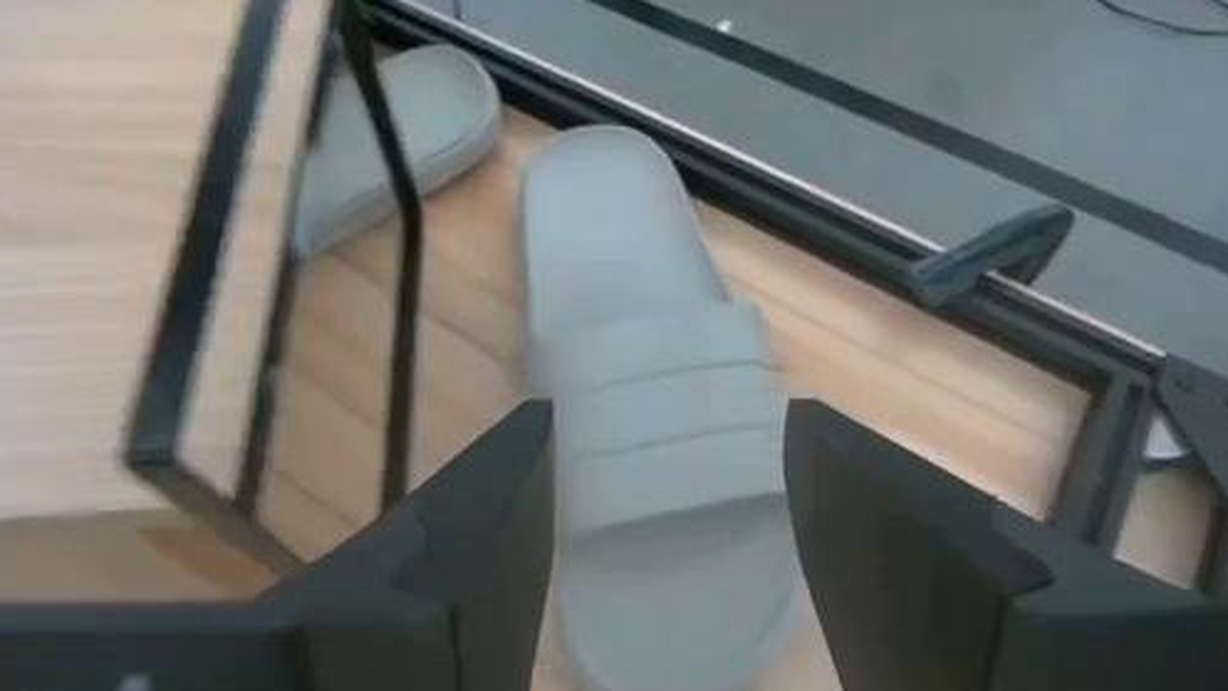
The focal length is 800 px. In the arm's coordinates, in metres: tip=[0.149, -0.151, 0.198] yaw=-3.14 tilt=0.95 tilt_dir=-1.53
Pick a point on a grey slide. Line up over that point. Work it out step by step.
Grey slide: at (649, 419)
Going straight down, the gripper lands at: (659, 663)
Error right in the picture ≈ -0.002 m
Error up in the picture ≈ 0.072 m
Picture right, in the arm's axes = (cos(yaw), sin(yaw)) = (cos(-3.14), sin(-3.14)) = (-1.000, -0.002)
Picture up, in the arm's axes = (-sin(yaw), cos(yaw)) = (0.002, -1.000)
Move = error right × picture right + error up × picture up = -0.002 × (-1.000, -0.002) + 0.072 × (0.002, -1.000) = (0.002, -0.072) m
Goal = tip + move = (0.149, -0.151) + (0.002, -0.072) = (0.151, -0.223) m
Distance to move = √(0.002² + (-0.072)²) = 0.072 m
Lined up already (within 0.02 m)? 0.072 ≥ 0.02, so no
